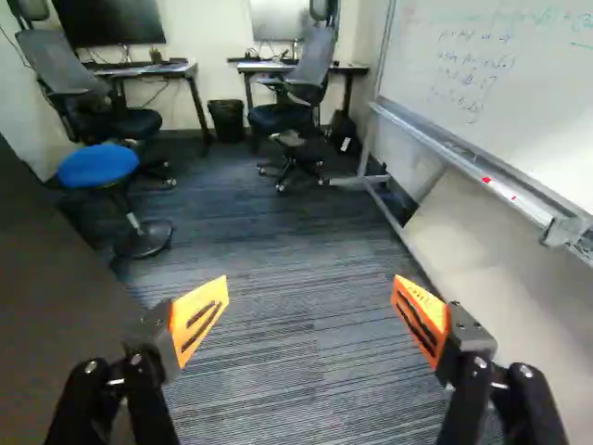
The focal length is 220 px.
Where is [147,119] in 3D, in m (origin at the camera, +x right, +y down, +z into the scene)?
(-1.151, -0.821, 1.599)

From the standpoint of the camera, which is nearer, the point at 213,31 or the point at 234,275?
the point at 234,275

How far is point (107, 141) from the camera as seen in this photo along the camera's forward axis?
150.8 cm

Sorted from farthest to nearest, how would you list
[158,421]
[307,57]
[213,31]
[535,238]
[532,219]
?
[213,31]
[307,57]
[535,238]
[532,219]
[158,421]

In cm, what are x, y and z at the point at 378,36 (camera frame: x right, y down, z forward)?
(64.4, -171.3, 192.0)

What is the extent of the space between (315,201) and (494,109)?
3.890 ft

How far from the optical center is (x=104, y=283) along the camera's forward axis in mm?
724

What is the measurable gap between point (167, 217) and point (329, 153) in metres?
1.703

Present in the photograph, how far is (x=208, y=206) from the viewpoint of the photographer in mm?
1682

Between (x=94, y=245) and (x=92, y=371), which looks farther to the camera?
(x=94, y=245)

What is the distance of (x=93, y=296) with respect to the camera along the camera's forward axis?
2.154ft

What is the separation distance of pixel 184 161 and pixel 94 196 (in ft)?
2.605

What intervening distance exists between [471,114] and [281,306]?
1128mm

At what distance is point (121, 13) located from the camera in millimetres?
1818

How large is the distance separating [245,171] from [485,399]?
7.274 ft

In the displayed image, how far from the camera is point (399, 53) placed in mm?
1173

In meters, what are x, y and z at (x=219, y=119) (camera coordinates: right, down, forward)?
(-0.937, -1.223, 2.400)

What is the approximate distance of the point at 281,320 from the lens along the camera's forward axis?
104.9 cm

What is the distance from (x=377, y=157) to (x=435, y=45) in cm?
123.5

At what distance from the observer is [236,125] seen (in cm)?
250.9

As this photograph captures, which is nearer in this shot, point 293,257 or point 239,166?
point 293,257

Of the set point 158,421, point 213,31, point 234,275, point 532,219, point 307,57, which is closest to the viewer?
point 158,421

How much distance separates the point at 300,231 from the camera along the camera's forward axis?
1507 mm
